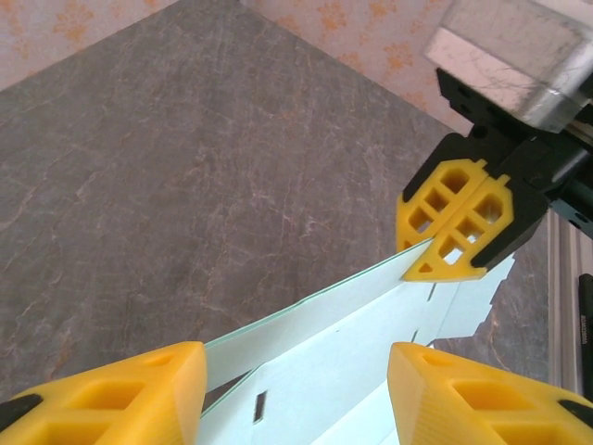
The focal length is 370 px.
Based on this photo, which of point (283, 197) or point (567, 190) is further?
point (283, 197)

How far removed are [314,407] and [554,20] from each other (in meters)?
0.18

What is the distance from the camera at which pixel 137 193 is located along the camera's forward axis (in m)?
0.39

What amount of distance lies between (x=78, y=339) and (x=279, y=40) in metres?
0.55

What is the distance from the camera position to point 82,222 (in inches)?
13.78

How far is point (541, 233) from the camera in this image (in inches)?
22.21

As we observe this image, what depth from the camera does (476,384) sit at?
0.231 ft

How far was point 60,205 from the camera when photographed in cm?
35.2

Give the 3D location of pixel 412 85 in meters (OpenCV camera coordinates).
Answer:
(0.223, -0.254, 0.669)

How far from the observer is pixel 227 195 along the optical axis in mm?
419

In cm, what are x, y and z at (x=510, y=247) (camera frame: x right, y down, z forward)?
(9.0, 1.0, 14.9)

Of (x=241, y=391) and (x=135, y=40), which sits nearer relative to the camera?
(x=241, y=391)

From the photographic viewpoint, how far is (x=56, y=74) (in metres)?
0.44

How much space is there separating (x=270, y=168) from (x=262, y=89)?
0.497ft

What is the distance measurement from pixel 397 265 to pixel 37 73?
0.48 m

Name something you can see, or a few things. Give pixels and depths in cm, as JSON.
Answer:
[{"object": "card", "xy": [352, 357], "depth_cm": 19.4}]

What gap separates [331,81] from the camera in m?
0.61

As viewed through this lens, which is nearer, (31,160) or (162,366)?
(162,366)
